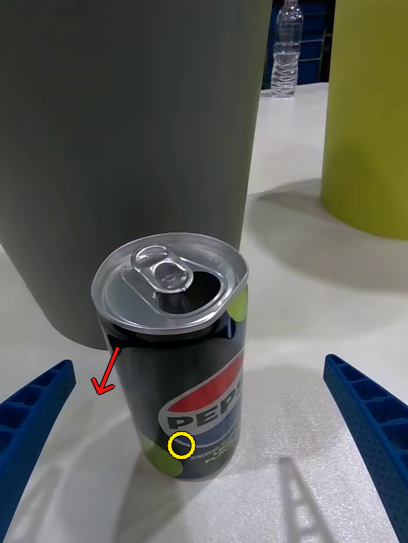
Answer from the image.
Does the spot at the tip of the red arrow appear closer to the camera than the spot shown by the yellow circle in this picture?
No
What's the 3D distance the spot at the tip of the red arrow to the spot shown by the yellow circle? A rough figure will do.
3in
